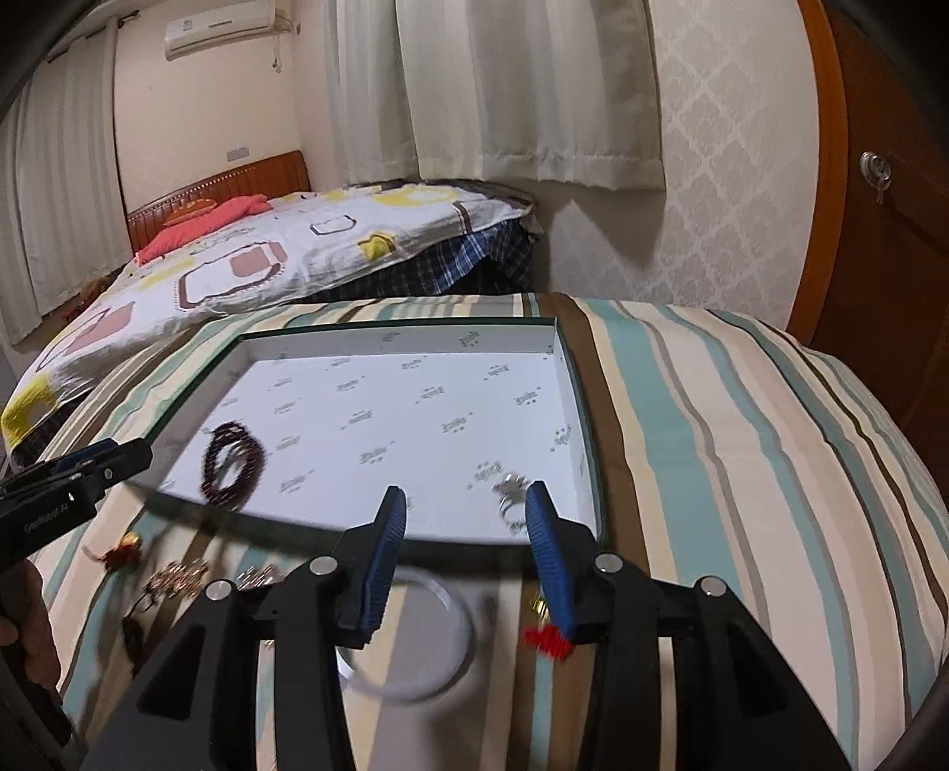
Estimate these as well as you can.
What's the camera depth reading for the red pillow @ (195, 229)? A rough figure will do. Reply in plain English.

About 1.47 m.

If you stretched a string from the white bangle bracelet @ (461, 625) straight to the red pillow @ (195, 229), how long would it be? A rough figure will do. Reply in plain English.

Around 2.32 m, point to point.

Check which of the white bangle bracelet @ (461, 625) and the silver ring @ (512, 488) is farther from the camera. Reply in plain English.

That would be the silver ring.

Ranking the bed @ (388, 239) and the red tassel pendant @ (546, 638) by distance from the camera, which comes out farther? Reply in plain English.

The bed, I'd say.

